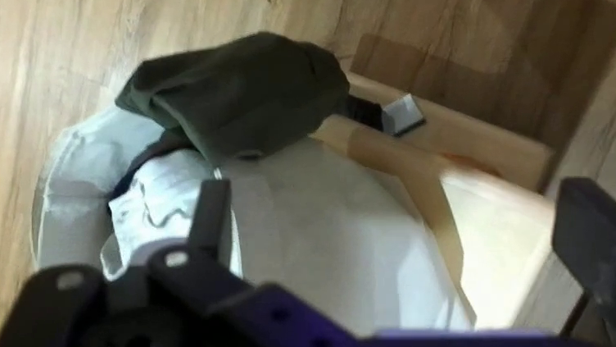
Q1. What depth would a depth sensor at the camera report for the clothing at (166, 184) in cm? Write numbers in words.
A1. Fifty-five centimetres

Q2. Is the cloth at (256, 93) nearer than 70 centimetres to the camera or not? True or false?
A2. True

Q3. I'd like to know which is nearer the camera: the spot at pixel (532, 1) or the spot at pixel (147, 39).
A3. The spot at pixel (532, 1)

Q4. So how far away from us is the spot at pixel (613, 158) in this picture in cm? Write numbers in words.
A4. One hundred fifteen centimetres

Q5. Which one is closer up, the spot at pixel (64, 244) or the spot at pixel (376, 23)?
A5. The spot at pixel (64, 244)

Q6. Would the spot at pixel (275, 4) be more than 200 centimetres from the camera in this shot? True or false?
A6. False

